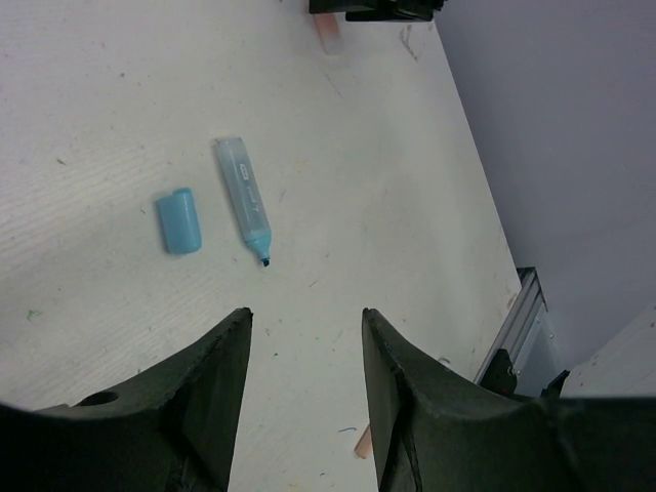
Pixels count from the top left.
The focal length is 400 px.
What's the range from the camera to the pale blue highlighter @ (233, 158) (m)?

0.303m

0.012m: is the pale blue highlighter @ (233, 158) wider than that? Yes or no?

Yes

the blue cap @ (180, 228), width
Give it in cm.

2.4cm

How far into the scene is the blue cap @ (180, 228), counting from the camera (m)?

0.265m

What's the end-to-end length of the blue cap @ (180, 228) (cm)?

4.1cm

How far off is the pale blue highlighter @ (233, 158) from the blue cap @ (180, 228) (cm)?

7.1cm

